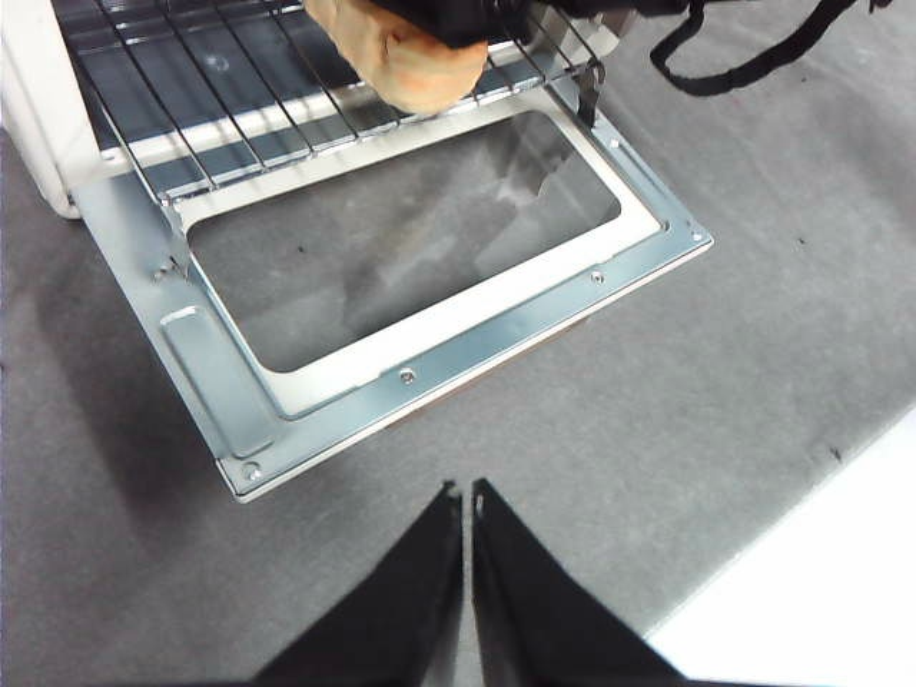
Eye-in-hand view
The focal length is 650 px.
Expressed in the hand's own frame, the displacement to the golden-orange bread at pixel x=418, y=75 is 2.1 cm to the left, 8.2 cm up and 18.7 cm forward.
